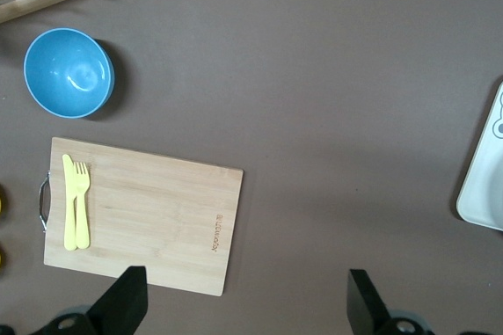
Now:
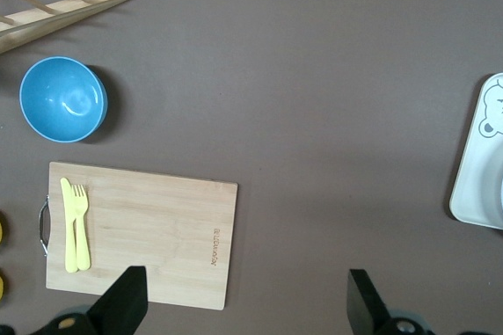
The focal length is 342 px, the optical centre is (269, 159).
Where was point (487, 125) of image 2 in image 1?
[501, 125]
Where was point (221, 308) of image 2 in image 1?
[219, 294]
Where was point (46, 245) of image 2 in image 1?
[45, 222]
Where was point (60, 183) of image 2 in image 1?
[62, 159]
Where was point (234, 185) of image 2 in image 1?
[239, 172]
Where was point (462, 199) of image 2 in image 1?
[469, 199]
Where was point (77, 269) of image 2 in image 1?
[76, 247]
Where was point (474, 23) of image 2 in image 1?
[497, 19]
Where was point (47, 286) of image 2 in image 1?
[45, 262]
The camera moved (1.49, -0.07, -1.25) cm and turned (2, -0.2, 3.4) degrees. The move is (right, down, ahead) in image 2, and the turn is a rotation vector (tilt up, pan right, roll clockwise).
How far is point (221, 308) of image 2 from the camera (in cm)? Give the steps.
Match in image 1: (219, 294)
Lens distortion: small
Without the rotation = (219, 294) rotated by (-2, 0.2, -3.4) degrees = (228, 311)
Disparity in x = 228 − 221 = 7 px, too small to triangulate
Estimated depth ≈ 62.2 cm
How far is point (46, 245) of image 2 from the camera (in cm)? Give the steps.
Match in image 1: (45, 222)
Lens distortion: small
Without the rotation = (45, 222) rotated by (-2, 0.2, -3.4) degrees = (49, 248)
Disparity in x = 49 − 46 = 3 px, too small to triangulate
Estimated depth ≈ 61.6 cm
